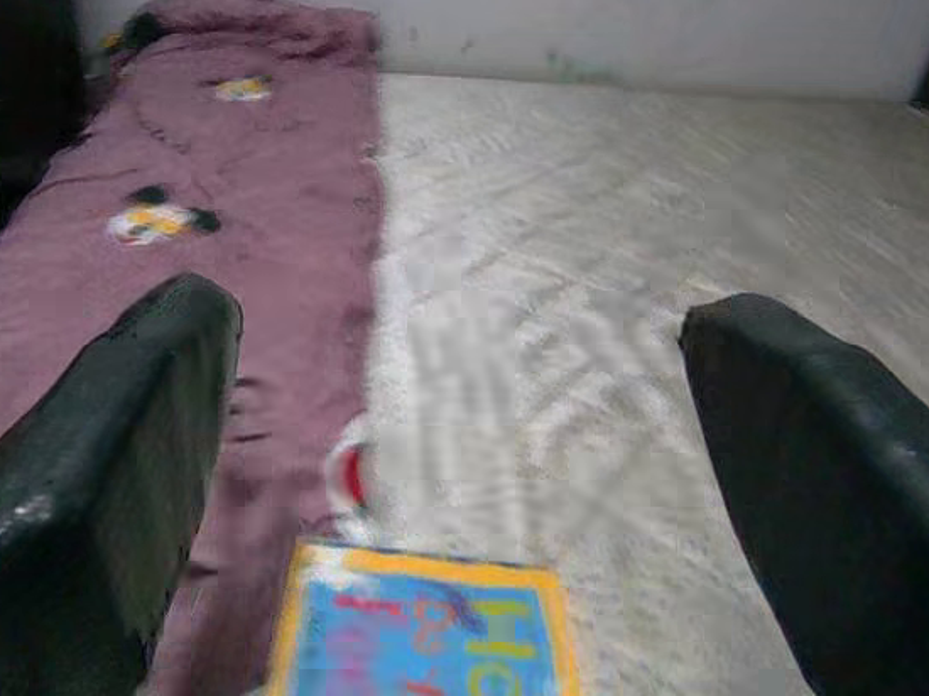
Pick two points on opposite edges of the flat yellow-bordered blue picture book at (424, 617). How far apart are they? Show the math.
True span ≈ 18.2 cm
Edge pixels: (279, 617), (568, 617)
Span in pixels = 568 − 279 = 289 px
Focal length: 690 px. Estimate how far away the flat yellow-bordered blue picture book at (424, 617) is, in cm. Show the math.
Distance = focal length × true span / span in pixels = 690 × 18.2 / 289 = 43.5 cm
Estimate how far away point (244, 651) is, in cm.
38.0
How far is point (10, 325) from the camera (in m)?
0.613
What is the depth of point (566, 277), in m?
0.799
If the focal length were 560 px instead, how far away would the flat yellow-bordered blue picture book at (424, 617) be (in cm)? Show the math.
Distance = focal length × true span / span in pixels = 560 × 18.2 / 289 = 35.3 cm
